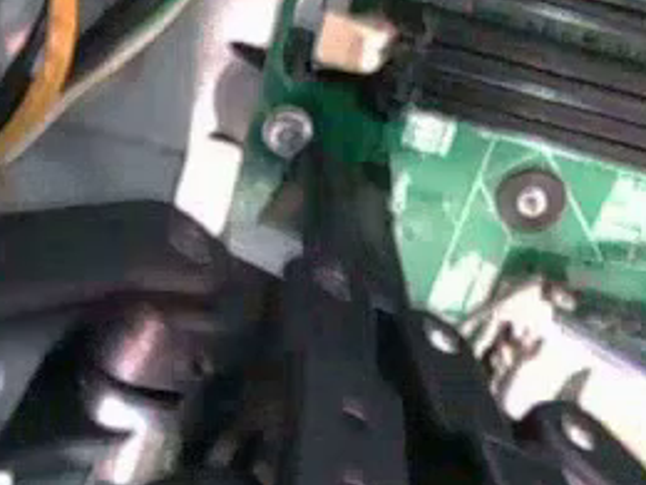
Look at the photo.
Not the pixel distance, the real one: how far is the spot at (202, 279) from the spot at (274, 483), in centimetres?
3.2
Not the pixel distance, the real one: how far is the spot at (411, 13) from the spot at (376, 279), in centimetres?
5.0
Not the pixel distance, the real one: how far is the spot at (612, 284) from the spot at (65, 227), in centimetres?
10.7
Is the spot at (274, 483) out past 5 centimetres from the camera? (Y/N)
Y
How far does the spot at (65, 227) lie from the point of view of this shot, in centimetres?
9.8
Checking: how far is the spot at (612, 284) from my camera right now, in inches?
6.8
